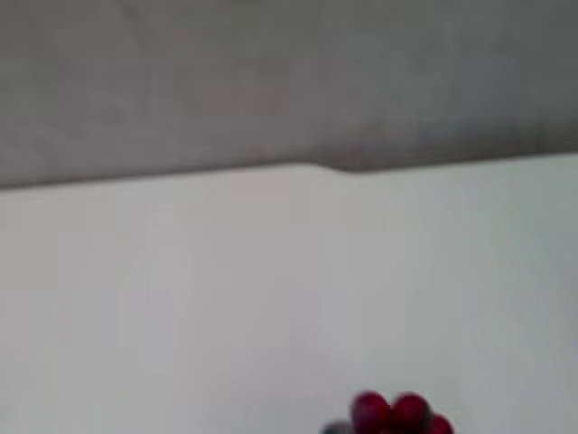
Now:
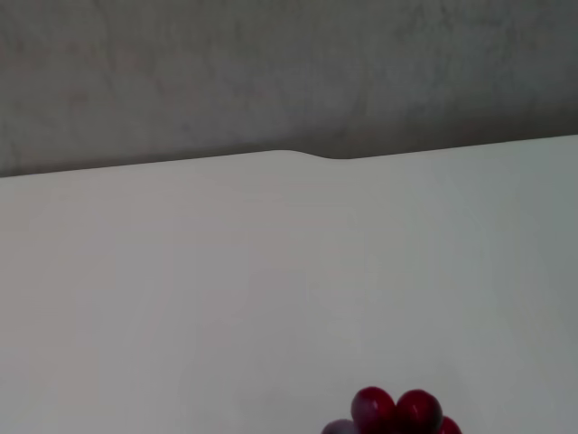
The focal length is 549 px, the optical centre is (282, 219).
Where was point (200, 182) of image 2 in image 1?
[224, 192]
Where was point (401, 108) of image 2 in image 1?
[415, 126]
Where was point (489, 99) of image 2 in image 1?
[500, 118]
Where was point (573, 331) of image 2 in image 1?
out of view
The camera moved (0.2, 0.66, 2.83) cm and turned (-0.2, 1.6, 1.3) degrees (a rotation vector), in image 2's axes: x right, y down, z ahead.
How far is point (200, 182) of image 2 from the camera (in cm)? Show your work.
Same point in image 1: (224, 192)
Lens distortion: small
With the camera's turn undone = (224, 192) rotated by (0.2, -1.6, -1.3) degrees = (208, 191)
Shift in y = 191 - 182 = 9 px, too small to triangulate
Depth by eye: about 46.2 cm
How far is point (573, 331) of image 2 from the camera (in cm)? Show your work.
Same point in image 1: out of view, so can't triangulate
Depth by eye: about 34.3 cm
